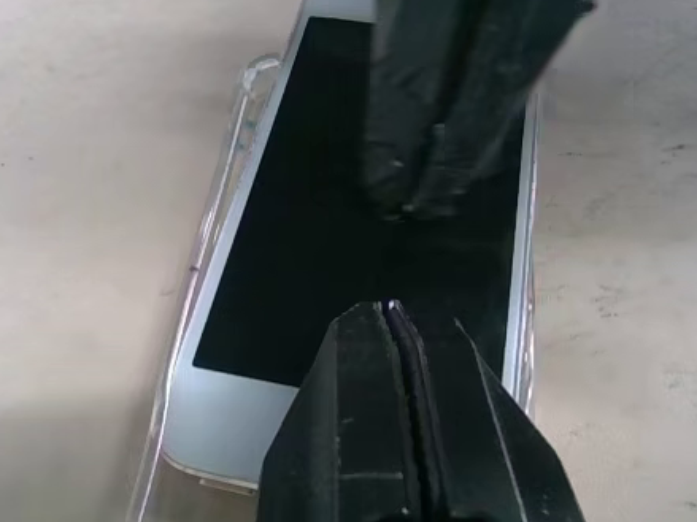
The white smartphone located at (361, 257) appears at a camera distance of 11.3 cm.
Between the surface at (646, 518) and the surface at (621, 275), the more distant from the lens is the surface at (621, 275).
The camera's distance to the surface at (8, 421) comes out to 9.7 cm.
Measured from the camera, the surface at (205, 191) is 12.7 cm away.
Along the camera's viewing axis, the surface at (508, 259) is 11.1 cm out.
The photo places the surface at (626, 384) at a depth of 10.6 cm.
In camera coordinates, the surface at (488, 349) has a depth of 10.3 cm.
